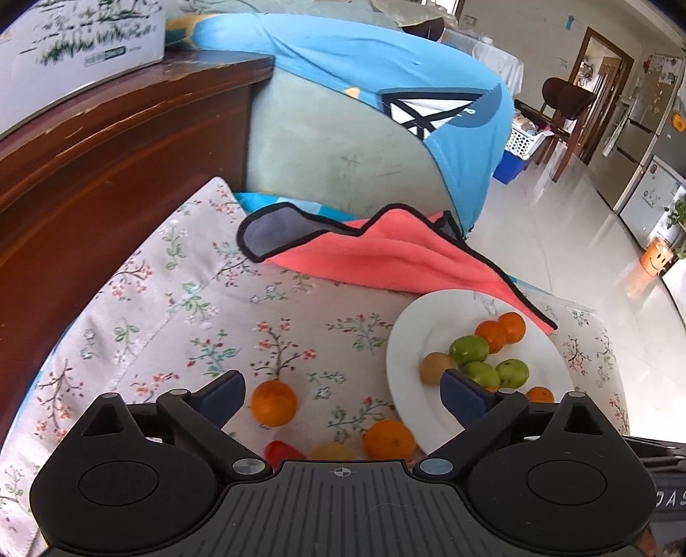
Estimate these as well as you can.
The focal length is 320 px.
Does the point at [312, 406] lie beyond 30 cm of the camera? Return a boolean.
False
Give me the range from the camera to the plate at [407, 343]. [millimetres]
264 mm
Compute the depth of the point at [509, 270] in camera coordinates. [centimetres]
98.5 cm
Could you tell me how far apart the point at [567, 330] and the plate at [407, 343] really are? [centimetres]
24.8 cm
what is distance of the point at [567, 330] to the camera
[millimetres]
341 mm
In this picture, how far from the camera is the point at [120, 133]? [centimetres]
16.9 cm
